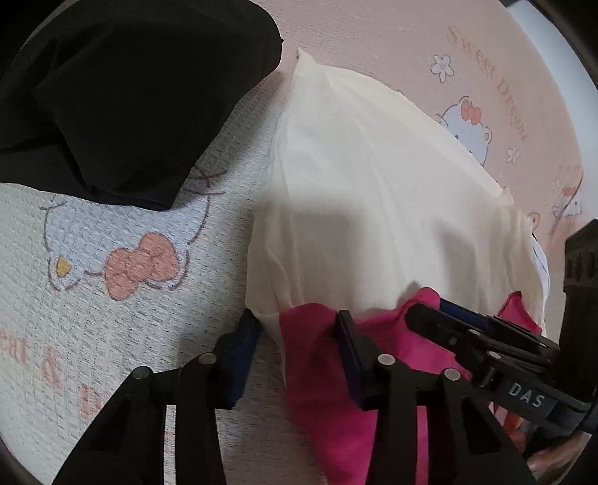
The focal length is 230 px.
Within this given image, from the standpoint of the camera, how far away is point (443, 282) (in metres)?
0.198

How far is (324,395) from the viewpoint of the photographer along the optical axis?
11.2cm

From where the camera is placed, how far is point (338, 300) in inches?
5.78

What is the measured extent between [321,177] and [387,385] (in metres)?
0.144

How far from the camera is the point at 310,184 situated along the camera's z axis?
160 millimetres

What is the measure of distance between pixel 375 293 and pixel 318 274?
4.6 centimetres

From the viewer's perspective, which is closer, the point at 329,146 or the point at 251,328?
the point at 251,328

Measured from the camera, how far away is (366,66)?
26.4cm

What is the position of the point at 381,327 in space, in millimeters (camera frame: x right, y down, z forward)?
(57, 49, 144)

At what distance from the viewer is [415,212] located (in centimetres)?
20.6

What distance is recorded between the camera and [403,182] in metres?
0.212

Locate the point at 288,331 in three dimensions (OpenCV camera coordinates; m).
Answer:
(-0.006, 0.041, 0.118)

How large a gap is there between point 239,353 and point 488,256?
1.220ft

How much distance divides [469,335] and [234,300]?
0.138 metres

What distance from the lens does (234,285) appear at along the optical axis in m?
0.133

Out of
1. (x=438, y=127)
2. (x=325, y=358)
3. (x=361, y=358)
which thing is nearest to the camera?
(x=361, y=358)

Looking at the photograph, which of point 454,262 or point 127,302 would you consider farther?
point 454,262

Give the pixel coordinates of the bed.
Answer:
[112,299]
